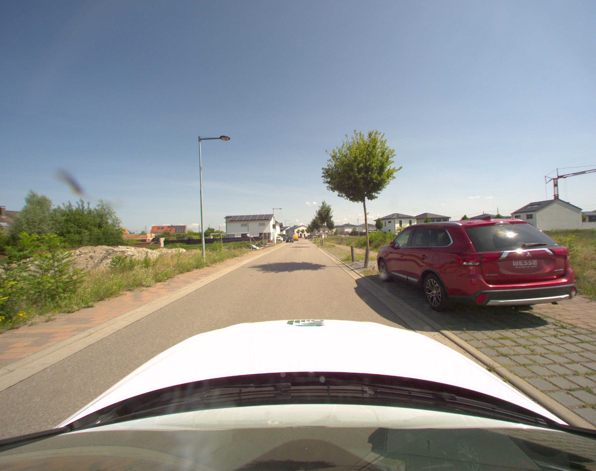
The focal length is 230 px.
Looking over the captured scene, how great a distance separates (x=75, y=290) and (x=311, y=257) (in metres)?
11.9

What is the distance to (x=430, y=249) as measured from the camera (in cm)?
436

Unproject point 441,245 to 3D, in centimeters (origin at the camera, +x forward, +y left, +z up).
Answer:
(414, -265, -18)

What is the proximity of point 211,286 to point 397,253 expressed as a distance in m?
5.43

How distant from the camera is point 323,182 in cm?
1123

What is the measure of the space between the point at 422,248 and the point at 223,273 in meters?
7.50

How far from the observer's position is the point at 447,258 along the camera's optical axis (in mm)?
3827

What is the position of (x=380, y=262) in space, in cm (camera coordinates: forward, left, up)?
(710, -261, -84)

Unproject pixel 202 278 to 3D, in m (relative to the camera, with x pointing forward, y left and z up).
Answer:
(8.23, 3.39, -1.51)

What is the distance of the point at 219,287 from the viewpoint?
22.3 feet

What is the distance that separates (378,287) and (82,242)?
45.8 meters

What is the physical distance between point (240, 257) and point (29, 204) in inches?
1670

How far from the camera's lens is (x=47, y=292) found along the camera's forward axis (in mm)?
5084

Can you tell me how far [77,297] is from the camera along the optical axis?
5.66 m

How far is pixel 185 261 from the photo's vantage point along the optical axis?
9389 millimetres

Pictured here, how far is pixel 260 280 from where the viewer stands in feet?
25.2

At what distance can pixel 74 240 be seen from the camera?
34306mm

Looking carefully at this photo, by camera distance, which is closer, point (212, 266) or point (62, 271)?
point (62, 271)

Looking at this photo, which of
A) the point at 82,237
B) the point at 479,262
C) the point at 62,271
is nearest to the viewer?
the point at 479,262

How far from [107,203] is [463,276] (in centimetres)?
5598

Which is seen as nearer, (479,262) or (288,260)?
(479,262)

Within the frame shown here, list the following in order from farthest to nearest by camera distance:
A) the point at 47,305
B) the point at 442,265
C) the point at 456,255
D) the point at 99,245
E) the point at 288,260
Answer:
the point at 99,245
the point at 288,260
the point at 47,305
the point at 442,265
the point at 456,255

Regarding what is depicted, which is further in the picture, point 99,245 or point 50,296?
point 99,245
